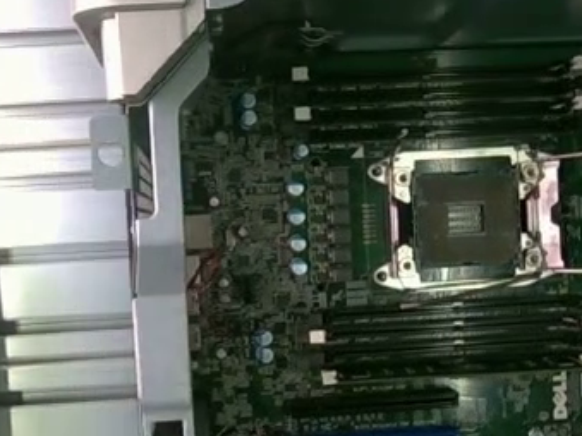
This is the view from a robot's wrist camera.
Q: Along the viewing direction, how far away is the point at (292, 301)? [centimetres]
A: 36.2 centimetres.
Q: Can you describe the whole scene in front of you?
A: I'm looking down into an opened computer, with a dark green circuit board covered in small components. A metal-framed socket sits toward the right with long dark slots above and below it. Along the left there is a grey frame and a ribbed, silvery surface.
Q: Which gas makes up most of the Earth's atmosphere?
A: Nitrogen
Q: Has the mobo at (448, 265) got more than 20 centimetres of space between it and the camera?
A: Yes.
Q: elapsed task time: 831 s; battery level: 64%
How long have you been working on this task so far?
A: I've been on this task for 831 seconds.
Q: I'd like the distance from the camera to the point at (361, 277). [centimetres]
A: 36.6 centimetres.
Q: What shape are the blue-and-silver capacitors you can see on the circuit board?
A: They are round, like little cylinders seen from above.
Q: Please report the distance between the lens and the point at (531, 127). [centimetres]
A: 37.8 centimetres.
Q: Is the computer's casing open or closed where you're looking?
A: It is open, leaving the electronics inside exposed.
